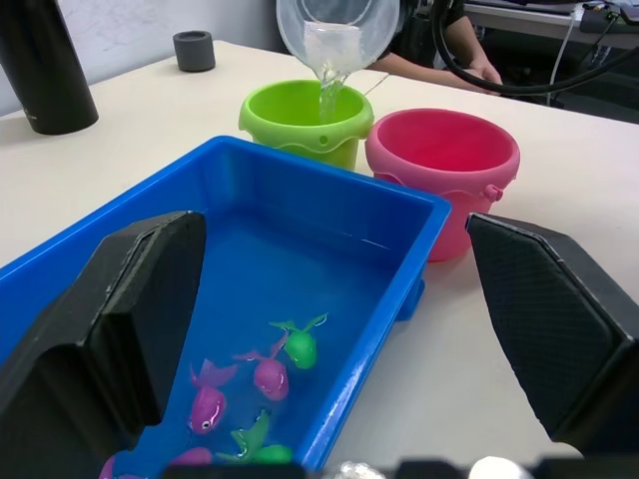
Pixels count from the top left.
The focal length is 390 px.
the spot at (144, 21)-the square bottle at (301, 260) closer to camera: Not found.
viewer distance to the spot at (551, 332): 0.068m.
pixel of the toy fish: (270, 373)
